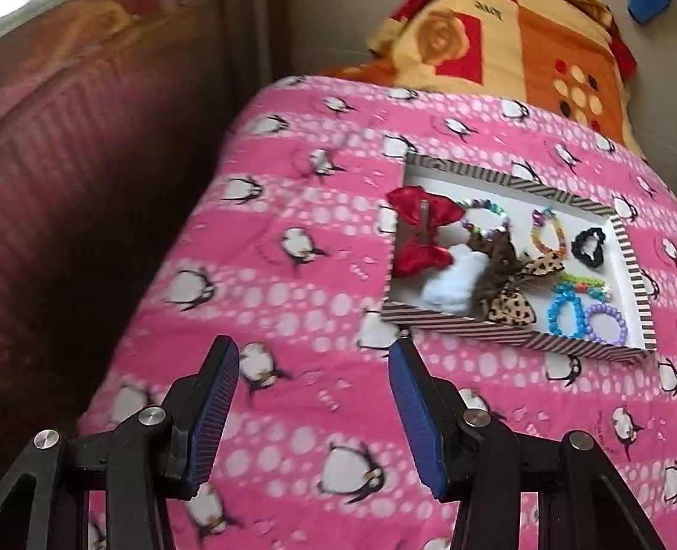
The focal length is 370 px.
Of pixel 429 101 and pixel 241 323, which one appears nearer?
pixel 241 323

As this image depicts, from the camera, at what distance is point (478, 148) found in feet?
1.64

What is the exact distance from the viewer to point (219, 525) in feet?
0.75

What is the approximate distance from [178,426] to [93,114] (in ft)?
1.36

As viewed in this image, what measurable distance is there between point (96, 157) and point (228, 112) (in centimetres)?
37.7

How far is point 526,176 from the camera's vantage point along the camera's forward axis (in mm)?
482

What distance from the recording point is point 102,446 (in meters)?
0.07

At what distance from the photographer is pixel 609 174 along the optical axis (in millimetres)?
491

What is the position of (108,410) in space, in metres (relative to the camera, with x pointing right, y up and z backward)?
(-0.203, -0.125, -0.270)

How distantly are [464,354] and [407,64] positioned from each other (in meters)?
0.54

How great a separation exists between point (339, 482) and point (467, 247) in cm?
25.4

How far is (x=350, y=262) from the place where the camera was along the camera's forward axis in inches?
15.16

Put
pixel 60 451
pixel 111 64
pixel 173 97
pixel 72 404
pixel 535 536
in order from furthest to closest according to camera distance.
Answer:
pixel 173 97 → pixel 72 404 → pixel 111 64 → pixel 535 536 → pixel 60 451

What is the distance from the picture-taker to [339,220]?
418 mm

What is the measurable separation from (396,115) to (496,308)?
354 mm

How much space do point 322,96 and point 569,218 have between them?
16.52 inches

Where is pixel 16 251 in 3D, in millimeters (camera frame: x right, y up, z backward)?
(-321, 20, -268)

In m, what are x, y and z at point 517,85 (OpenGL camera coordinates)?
(0.326, 0.331, -0.543)

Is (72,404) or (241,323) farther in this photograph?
(72,404)

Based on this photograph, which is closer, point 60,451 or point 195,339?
point 60,451

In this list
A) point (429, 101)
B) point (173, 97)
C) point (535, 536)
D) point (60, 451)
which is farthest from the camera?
point (429, 101)

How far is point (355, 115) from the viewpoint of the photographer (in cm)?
52.6

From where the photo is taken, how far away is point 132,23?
0.33m
